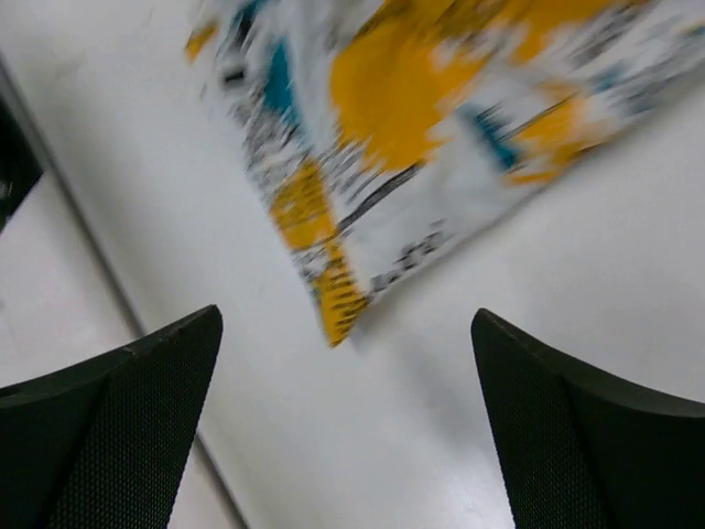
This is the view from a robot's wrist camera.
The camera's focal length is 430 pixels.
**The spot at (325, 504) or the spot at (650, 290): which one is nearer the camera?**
The spot at (650, 290).

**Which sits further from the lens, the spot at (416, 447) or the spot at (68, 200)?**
The spot at (68, 200).

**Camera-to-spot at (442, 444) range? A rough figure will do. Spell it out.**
Twenty-eight centimetres.

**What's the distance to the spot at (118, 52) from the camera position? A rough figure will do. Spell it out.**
Thirty-seven centimetres.

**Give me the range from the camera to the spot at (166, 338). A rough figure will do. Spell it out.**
Eleven centimetres.

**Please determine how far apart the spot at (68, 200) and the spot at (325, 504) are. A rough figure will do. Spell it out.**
Thirty-six centimetres.

